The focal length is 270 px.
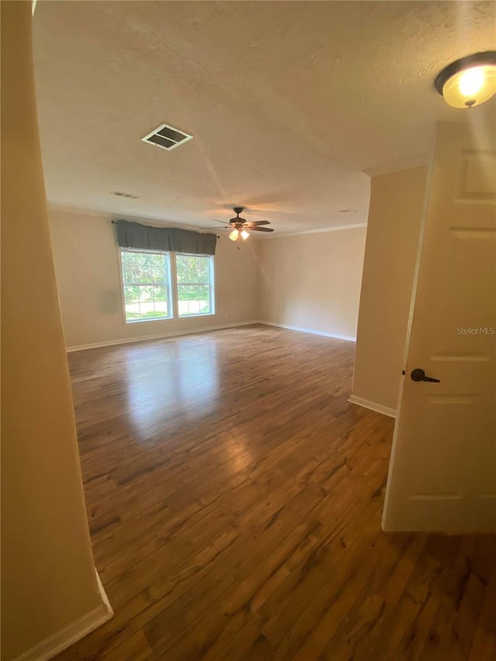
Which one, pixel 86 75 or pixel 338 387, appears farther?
pixel 338 387

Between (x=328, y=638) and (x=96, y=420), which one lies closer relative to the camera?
(x=328, y=638)

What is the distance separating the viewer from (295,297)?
703 cm

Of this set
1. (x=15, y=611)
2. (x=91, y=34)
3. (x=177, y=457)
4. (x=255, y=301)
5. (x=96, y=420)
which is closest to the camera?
(x=15, y=611)

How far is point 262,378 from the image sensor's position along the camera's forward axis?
3.76 m

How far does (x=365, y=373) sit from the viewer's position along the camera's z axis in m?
2.97

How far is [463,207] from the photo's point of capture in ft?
4.03

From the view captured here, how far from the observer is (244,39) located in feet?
3.81

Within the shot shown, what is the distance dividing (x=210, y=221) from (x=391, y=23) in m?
4.70

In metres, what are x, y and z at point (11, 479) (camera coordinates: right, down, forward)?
(-0.74, 0.47, 0.85)

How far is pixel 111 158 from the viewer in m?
2.44

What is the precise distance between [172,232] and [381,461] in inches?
216

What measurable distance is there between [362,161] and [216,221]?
3.56 m

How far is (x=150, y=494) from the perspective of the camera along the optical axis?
1.79 m

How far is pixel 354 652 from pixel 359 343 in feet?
7.68

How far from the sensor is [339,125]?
6.04ft

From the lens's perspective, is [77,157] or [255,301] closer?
[77,157]

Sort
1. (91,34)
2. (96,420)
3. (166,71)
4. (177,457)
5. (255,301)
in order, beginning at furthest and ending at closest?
(255,301) > (96,420) > (177,457) > (166,71) > (91,34)

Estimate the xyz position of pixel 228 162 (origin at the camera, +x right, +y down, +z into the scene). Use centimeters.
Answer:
(-18, -154, 248)

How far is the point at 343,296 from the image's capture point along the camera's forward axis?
6.05 m

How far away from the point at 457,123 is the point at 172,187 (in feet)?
9.46

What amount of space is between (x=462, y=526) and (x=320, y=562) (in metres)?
0.90

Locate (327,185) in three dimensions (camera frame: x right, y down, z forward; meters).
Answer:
(0.91, -1.66, 3.10)
